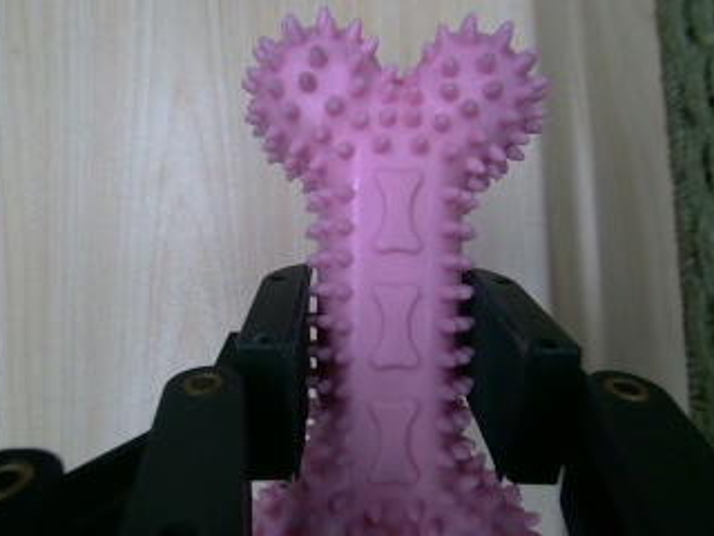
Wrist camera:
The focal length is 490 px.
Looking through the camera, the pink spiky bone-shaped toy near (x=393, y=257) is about 0.074 m away.
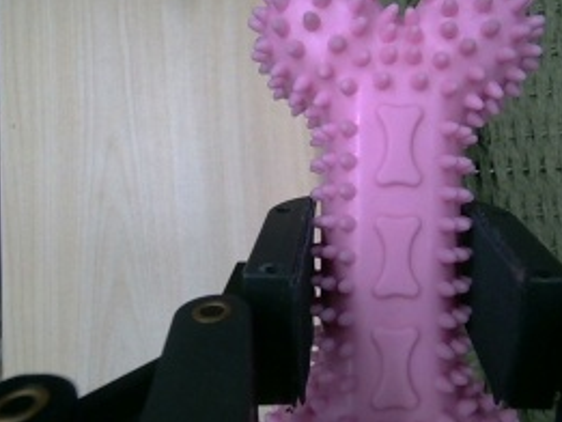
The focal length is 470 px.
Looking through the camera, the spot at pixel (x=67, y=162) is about 0.305 m away.
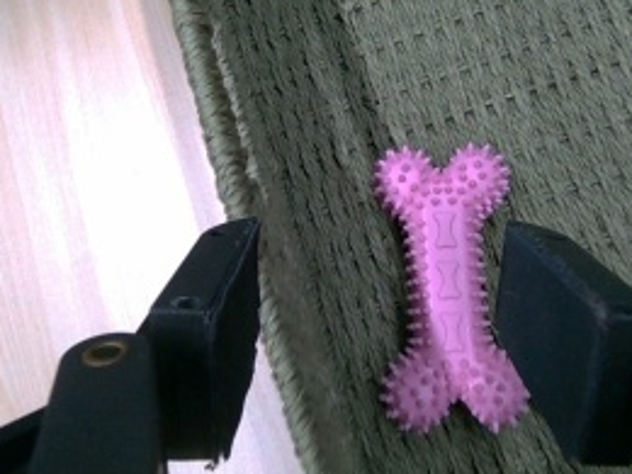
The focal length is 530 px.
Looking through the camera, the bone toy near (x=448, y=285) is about 0.206 m away.
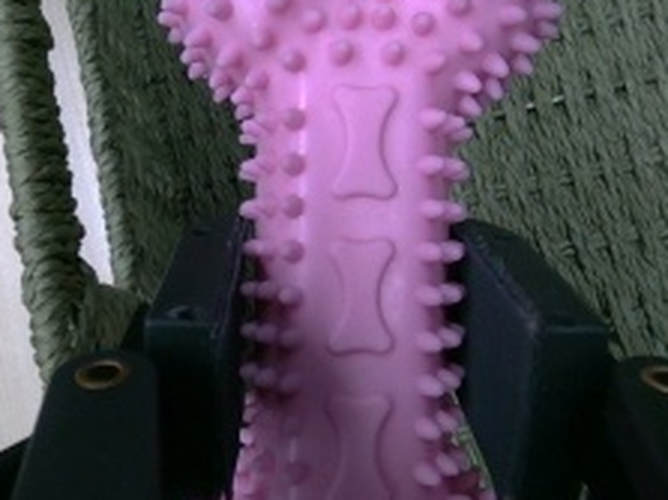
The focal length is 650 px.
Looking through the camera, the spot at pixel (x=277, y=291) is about 0.076 m away.
